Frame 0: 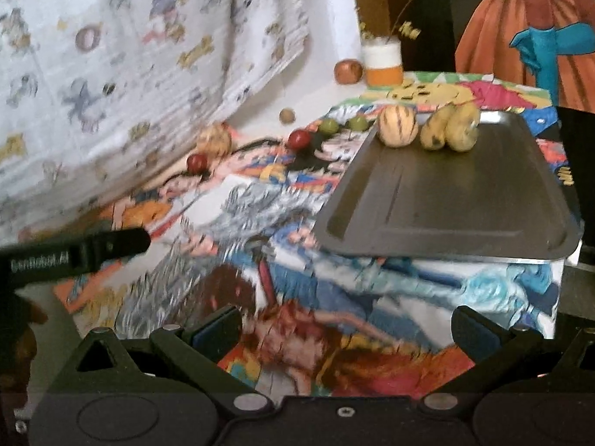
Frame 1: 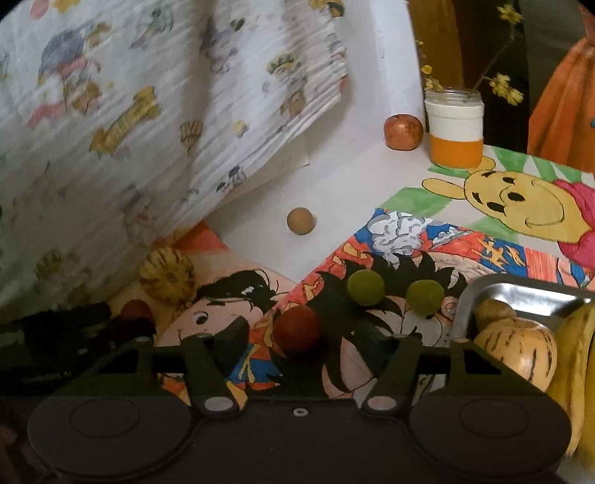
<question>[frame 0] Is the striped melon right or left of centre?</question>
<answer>right</answer>
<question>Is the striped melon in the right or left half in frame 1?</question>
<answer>right</answer>
